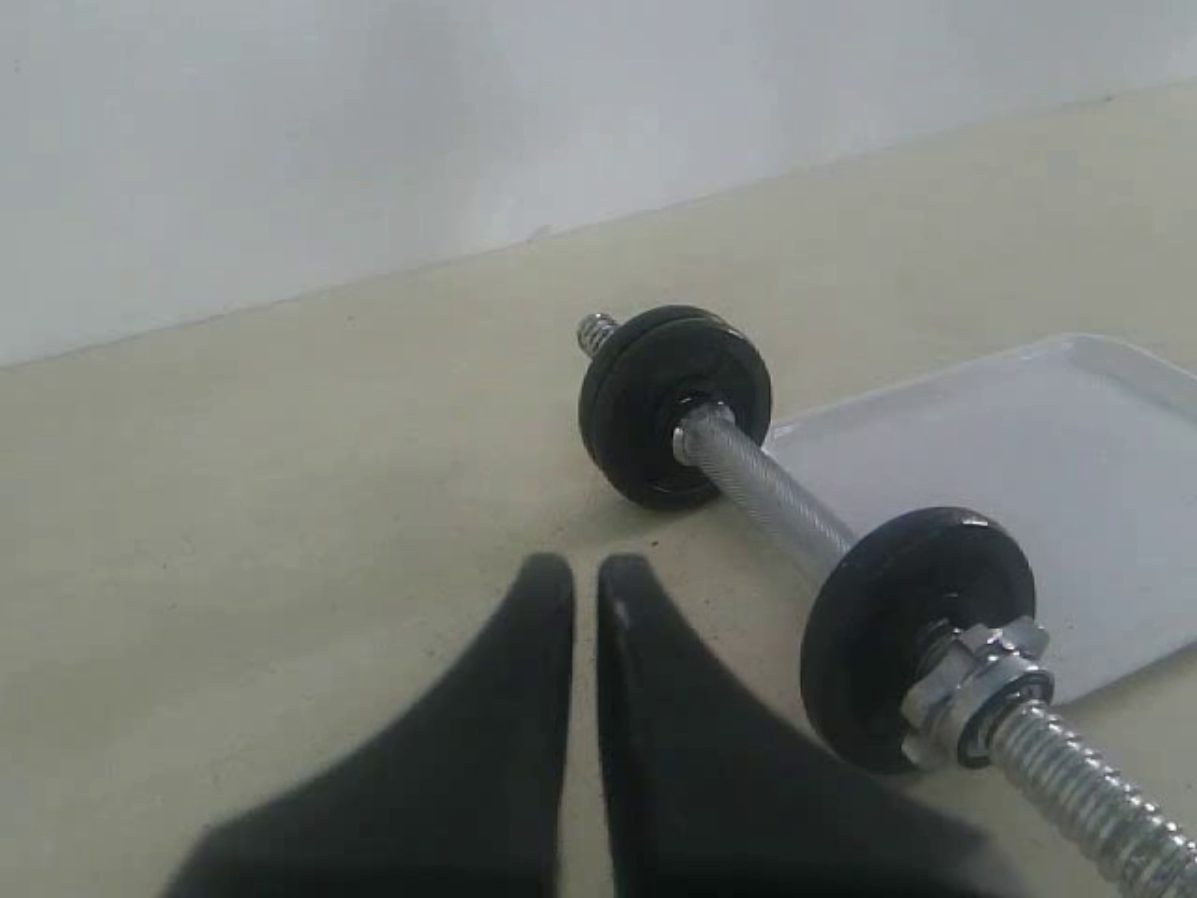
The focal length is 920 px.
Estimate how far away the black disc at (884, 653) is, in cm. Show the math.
Actual span ≈ 8.6 cm
Edge pixels: (821, 733), (990, 521)
Apparent span = sqrt((990 - 821)^2 + (733 - 521)^2) = 271 px
Depth = focal length * actual span / apparent span = 920 * 8.6 / 271 = 29.2 cm
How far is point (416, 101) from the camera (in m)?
0.649
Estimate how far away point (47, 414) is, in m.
0.562
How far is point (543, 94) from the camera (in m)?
0.687
